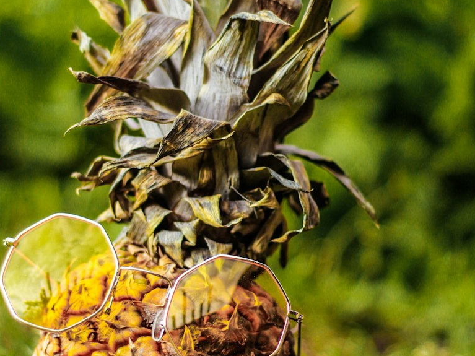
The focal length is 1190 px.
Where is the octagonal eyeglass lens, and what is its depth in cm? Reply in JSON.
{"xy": [226, 316], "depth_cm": 53.1}
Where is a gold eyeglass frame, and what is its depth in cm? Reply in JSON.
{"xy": [165, 310], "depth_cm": 52.4}
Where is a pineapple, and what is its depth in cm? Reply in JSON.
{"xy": [184, 159], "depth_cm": 53.7}
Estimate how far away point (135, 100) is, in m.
0.549
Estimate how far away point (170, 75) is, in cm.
56.9
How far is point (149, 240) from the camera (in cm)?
54.6
